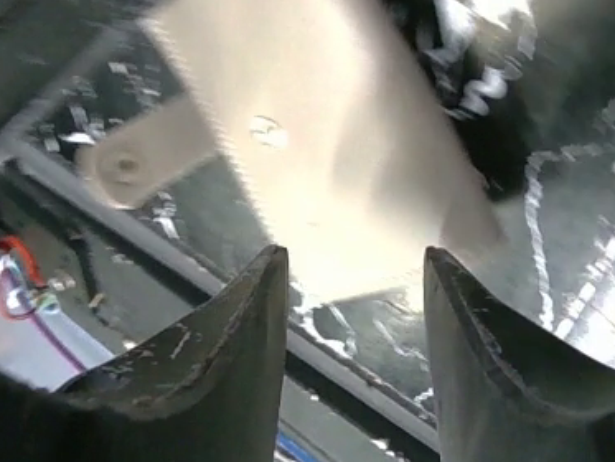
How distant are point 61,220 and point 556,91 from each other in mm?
294

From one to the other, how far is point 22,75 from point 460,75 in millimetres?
117

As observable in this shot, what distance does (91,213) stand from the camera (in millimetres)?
347

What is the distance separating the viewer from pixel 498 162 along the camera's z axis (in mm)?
157

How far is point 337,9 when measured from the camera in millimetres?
139

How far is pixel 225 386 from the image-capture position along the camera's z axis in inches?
3.30

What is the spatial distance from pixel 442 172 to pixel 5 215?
325 millimetres

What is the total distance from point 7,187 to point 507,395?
37.1cm

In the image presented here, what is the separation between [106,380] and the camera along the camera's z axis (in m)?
0.08

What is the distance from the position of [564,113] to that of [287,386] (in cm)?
20.2

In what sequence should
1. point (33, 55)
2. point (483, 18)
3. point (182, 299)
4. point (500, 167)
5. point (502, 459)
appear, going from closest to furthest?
point (502, 459) < point (483, 18) < point (500, 167) < point (33, 55) < point (182, 299)

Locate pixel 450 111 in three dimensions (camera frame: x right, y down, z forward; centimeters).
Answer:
(3.6, -3.0, 15.7)

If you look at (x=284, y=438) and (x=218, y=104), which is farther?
(x=284, y=438)

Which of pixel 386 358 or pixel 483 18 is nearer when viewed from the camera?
pixel 483 18

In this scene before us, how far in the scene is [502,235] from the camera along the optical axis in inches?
6.38

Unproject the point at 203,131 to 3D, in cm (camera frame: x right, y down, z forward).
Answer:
(-3.1, -3.0, 19.8)

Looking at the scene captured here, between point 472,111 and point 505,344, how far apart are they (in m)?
0.08

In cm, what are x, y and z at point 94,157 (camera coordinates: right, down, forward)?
(-5.7, -2.0, 17.9)

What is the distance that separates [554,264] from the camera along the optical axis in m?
0.17

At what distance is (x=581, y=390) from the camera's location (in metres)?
0.07

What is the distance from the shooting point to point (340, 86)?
0.489 feet

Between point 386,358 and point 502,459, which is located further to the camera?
point 386,358

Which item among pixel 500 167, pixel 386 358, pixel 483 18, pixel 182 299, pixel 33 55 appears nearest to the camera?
pixel 483 18
